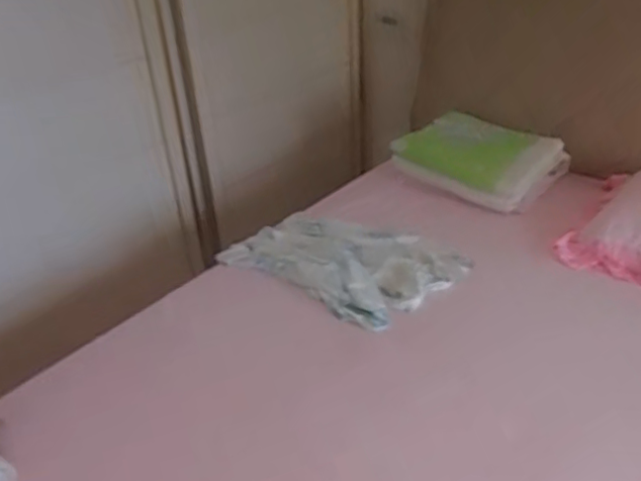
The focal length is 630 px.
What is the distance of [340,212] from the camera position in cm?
176.8

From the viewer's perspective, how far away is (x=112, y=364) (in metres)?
1.43

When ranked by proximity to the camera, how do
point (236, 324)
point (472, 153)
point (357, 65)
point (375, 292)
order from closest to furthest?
point (375, 292) → point (236, 324) → point (472, 153) → point (357, 65)

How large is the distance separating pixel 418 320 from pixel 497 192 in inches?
16.71

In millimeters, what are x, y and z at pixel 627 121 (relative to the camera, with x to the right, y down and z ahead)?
(844, -327, 1722)

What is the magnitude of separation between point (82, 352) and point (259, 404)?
0.47 metres

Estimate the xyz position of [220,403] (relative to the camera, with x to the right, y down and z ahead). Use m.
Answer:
(-0.257, 0.421, 1.614)

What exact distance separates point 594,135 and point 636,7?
0.35 meters

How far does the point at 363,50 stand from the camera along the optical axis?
2523 millimetres

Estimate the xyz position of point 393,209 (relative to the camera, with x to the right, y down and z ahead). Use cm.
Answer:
(20.5, -8.6, 175.3)

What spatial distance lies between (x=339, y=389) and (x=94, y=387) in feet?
1.91

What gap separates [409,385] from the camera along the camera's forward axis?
4.803 feet

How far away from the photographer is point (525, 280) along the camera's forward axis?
1.56 meters

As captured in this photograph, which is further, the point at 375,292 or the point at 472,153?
the point at 472,153

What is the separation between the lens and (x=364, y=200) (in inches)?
69.91

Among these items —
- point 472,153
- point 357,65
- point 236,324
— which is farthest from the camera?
point 357,65

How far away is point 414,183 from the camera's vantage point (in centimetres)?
177.7

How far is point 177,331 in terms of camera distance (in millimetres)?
1514

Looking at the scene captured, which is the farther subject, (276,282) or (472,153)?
(472,153)

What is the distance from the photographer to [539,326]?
149.9 cm

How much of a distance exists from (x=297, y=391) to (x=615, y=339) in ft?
2.51

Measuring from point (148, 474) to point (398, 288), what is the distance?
0.77 meters

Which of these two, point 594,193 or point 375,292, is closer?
point 375,292
